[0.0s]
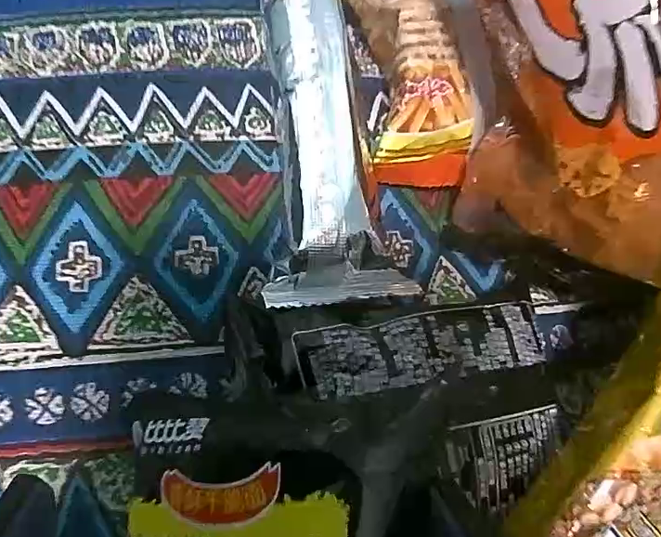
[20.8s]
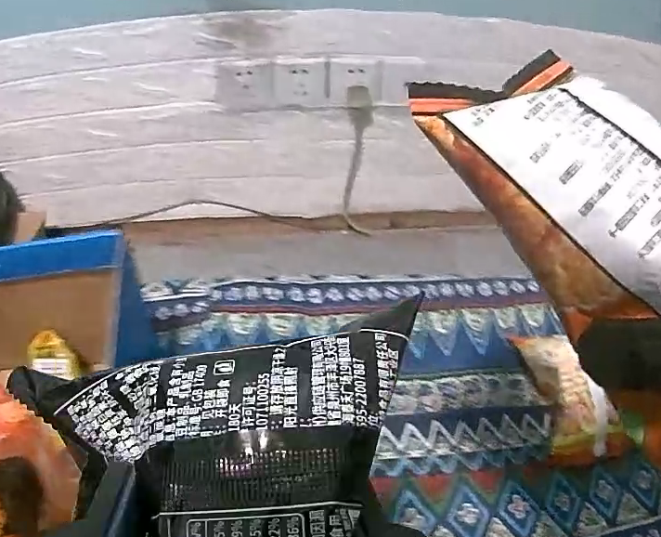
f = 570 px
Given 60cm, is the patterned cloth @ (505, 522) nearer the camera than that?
yep
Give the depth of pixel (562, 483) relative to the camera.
~33.6cm
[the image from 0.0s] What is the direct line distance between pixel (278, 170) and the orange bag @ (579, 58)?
~10.7cm
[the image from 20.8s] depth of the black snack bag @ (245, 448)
~9.5cm
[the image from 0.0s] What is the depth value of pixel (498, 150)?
~17.1cm
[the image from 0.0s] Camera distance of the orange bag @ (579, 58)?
~12.5cm
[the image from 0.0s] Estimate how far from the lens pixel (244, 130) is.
~19.4cm
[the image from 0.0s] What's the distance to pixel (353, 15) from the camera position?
~20.2cm
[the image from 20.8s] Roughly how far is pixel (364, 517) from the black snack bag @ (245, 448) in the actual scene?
~2.4cm
